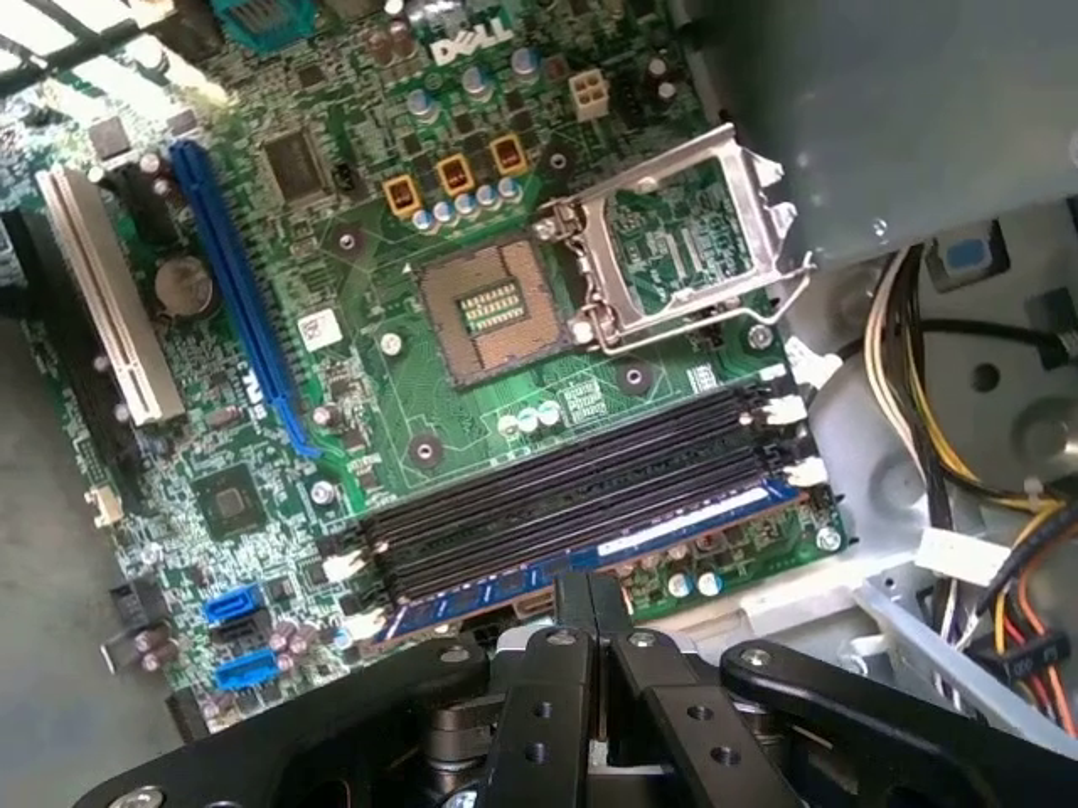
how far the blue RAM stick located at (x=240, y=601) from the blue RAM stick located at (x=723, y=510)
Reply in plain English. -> ~16.5 centimeters
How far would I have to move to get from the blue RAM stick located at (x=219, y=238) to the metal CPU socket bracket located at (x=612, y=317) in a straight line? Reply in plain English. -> roughly 13.1 centimeters
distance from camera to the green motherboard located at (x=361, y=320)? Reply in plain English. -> About 22.5 centimeters.
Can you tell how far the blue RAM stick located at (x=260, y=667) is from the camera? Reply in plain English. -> Looks like 23.4 centimeters.
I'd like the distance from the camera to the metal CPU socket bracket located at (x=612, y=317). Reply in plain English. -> Roughly 21.6 centimeters.
